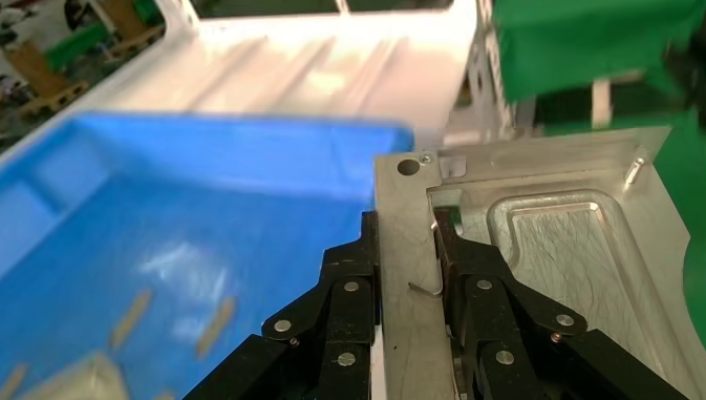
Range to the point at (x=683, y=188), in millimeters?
About 631 mm.
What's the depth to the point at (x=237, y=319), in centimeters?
About 34.5 cm.
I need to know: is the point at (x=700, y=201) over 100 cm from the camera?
No.
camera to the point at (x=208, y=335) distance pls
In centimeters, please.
About 34.1 cm.
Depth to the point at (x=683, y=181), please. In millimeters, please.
About 641 mm.
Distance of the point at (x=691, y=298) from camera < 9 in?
No.
